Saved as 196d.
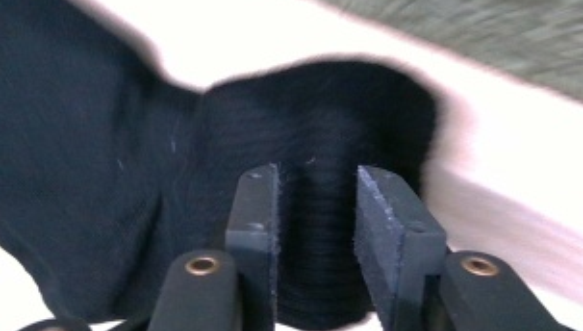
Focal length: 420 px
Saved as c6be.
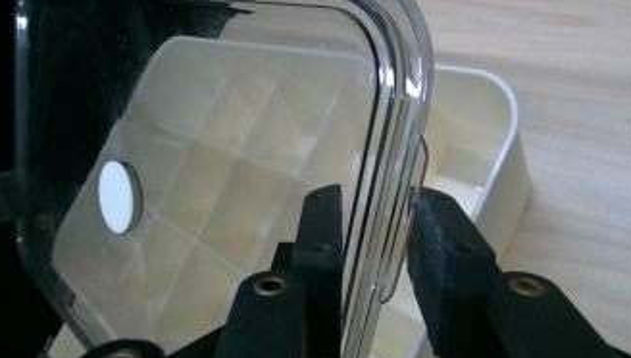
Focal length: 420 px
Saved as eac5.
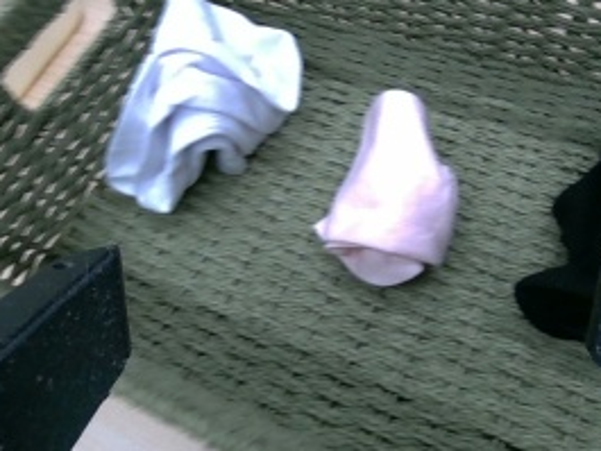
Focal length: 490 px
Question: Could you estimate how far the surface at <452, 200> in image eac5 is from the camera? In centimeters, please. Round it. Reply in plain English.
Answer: About 23 cm from the camera.

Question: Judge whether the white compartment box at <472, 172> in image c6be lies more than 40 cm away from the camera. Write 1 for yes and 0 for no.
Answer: 0

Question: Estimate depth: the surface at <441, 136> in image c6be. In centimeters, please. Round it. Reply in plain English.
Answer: Estimated at 24 cm.

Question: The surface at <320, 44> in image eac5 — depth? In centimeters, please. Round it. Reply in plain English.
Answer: Depth: 34 cm.

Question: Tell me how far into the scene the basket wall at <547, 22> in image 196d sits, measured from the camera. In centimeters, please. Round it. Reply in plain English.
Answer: The basket wall at <547, 22> in image 196d sits about 11 cm away.

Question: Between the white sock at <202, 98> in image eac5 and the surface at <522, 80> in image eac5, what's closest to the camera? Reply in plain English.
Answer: The white sock at <202, 98> in image eac5 is nearer the lens.

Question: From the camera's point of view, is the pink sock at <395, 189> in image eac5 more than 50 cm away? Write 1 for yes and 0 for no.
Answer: 0

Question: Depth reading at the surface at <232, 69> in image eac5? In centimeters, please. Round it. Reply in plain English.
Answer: 26 cm, roughly.

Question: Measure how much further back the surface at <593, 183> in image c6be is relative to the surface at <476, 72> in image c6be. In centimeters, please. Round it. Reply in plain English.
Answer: That's about 3 cm.

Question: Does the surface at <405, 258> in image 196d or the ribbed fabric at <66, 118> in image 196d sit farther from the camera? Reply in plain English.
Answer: My answer is the ribbed fabric at <66, 118> in image 196d.

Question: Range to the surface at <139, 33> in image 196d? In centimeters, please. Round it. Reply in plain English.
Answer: 16 cm.

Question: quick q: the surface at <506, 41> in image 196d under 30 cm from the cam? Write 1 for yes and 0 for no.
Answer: 1

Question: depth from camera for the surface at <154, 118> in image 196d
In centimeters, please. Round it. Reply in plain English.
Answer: 16 cm.

